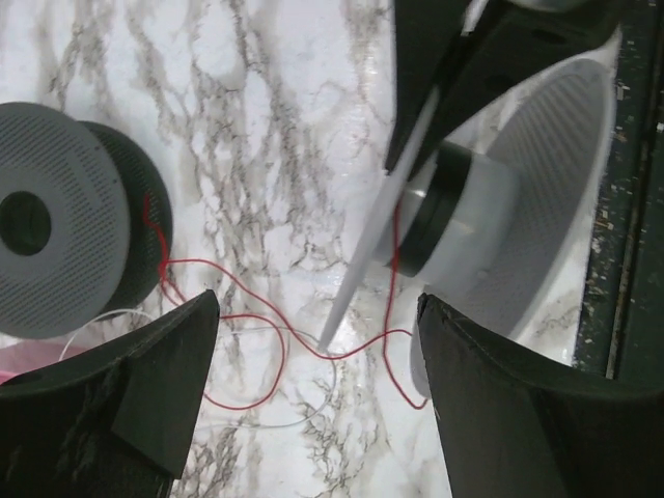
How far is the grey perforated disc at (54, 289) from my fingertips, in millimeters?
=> 299
